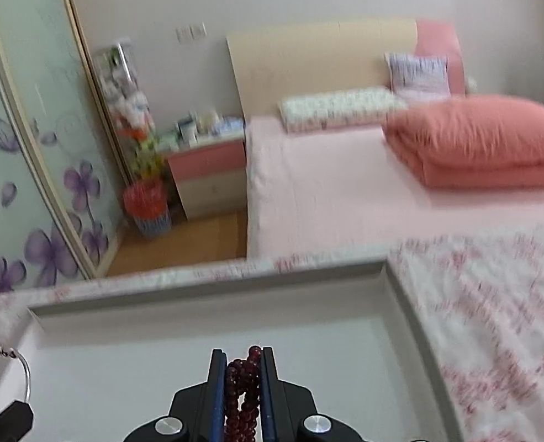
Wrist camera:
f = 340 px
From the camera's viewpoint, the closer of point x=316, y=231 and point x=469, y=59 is point x=316, y=231.
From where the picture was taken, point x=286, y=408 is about 3.2 in away.
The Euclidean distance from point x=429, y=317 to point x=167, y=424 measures 8.4 in.
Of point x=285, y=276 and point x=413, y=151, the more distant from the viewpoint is point x=413, y=151.
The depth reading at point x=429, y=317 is 8.9 in.
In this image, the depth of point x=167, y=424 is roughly 2.7 in.
